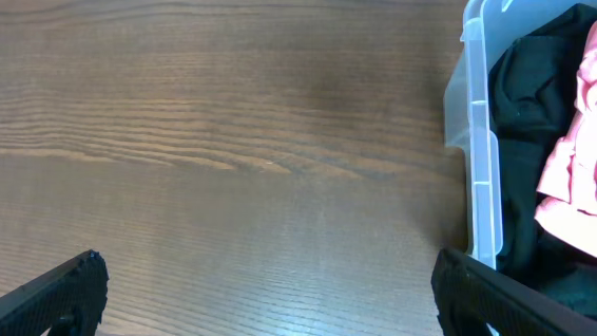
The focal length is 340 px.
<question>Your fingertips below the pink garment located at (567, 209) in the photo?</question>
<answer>Yes</answer>
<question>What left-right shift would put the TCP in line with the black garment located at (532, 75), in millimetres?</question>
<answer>right 200</answer>
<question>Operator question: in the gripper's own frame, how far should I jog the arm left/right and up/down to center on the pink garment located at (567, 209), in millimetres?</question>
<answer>right 205 and down 66</answer>
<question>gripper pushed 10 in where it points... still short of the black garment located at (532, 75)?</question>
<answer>No</answer>
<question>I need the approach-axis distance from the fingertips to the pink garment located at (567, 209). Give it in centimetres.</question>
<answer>11.5</answer>
